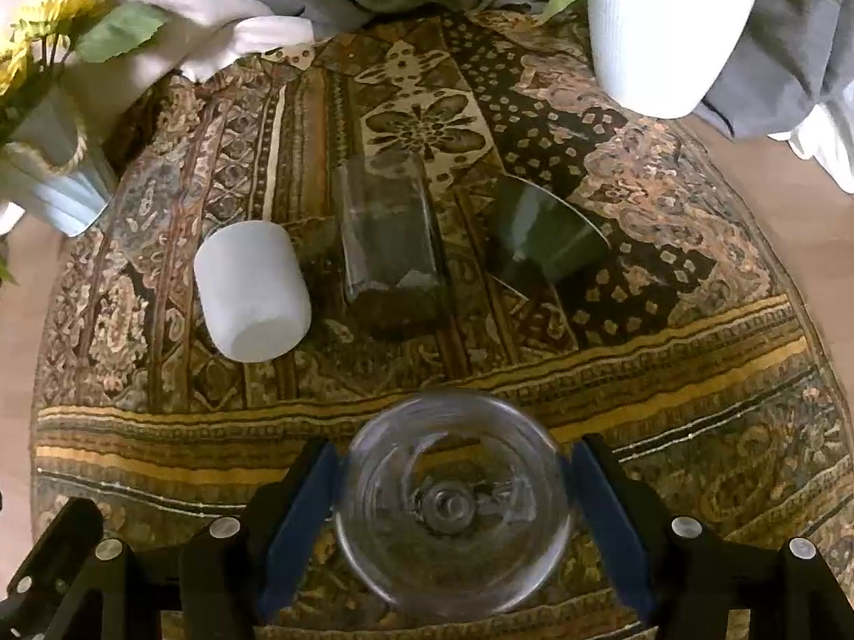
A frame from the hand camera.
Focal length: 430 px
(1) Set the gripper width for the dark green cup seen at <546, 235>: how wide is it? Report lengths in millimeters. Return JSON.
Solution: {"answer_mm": 61}
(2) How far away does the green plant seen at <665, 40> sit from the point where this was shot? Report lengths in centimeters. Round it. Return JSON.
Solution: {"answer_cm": 24}
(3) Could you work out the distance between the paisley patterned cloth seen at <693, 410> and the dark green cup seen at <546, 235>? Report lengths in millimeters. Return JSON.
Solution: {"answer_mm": 133}
